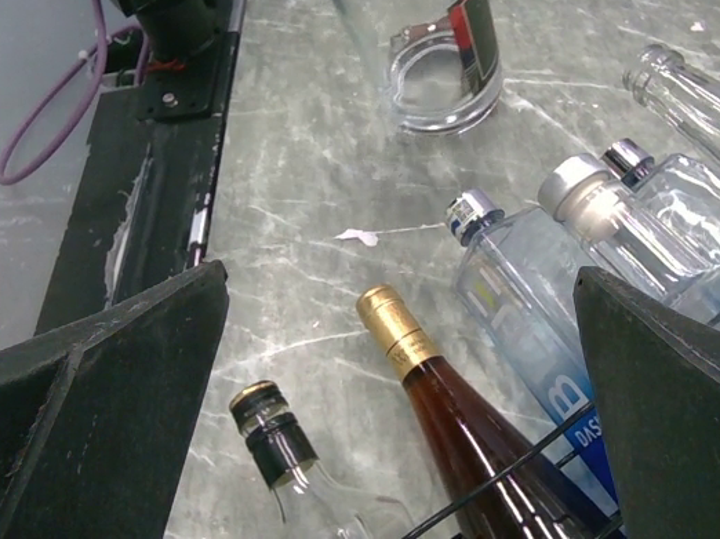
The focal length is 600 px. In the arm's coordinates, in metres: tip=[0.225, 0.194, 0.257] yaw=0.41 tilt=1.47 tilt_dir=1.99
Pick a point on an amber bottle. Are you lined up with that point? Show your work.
Amber bottle: at (446, 408)
Spot straight below the gripper: (449, 457)
Gap right in the image ≈ -0.001 m
Gap up in the image ≈ 0.025 m
Image right, in the arm's axes = (cos(yaw), sin(yaw)) = (cos(0.41), sin(0.41)) = (0.917, 0.399)
Image up, in the arm's axes = (-sin(yaw), cos(yaw)) = (-0.399, 0.917)
Move = gap right × image right + gap up × image up = -0.001 × (0.917, 0.399) + 0.025 × (-0.399, 0.917) = (-0.011, 0.023) m
New position = tip + move = (0.225, 0.194) + (-0.011, 0.023) = (0.214, 0.217) m
Distance to move = √((-0.011)² + 0.023²) = 0.025 m
Lined up (within 0.02 m)? 0.025 ≥ 0.02, so no
